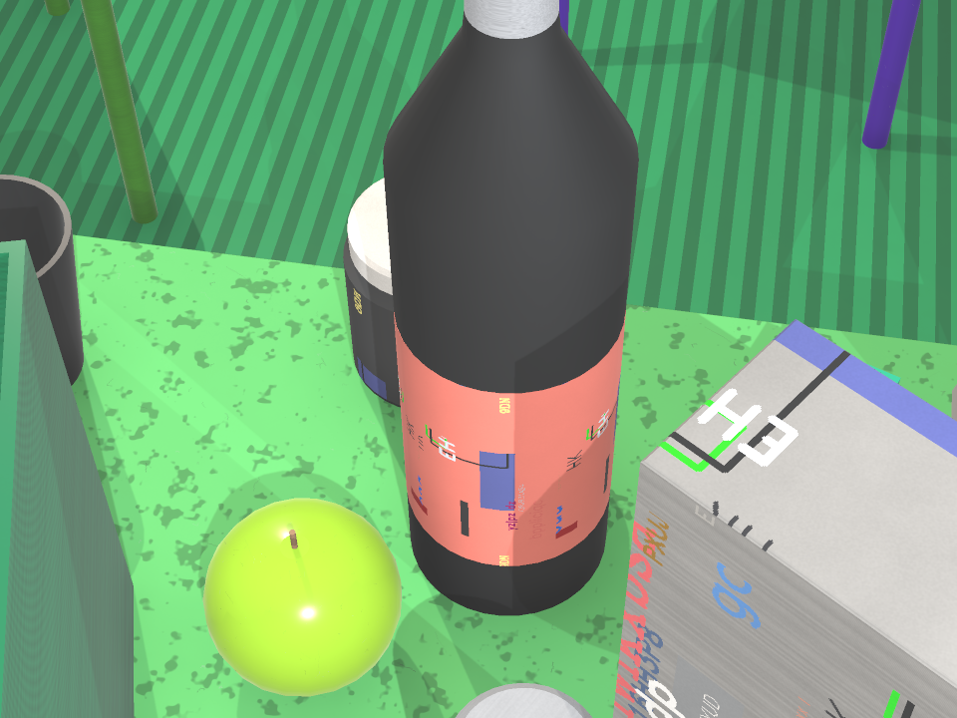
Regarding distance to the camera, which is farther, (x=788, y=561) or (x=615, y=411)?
(x=615, y=411)

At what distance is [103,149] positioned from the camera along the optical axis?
1.898 metres

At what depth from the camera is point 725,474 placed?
394mm

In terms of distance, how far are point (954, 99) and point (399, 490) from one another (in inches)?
52.91

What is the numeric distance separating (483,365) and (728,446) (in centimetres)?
21.3

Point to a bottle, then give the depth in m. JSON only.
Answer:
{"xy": [509, 307], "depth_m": 0.579}

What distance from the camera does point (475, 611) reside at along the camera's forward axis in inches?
28.98

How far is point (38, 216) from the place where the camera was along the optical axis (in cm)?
79.0

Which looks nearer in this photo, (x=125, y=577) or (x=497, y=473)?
(x=497, y=473)

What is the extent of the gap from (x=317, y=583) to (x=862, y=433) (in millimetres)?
310

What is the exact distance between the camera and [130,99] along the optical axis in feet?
5.571

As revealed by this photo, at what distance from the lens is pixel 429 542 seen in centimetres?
72.0

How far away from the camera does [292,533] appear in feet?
2.170

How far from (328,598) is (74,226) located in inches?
48.88

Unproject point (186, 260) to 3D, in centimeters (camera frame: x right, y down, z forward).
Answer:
(-15.0, -5.0, 87.0)

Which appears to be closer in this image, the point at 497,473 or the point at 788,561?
the point at 788,561

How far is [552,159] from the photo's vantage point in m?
0.547

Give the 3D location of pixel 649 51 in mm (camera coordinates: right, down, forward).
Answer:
(201, -362, 1995)
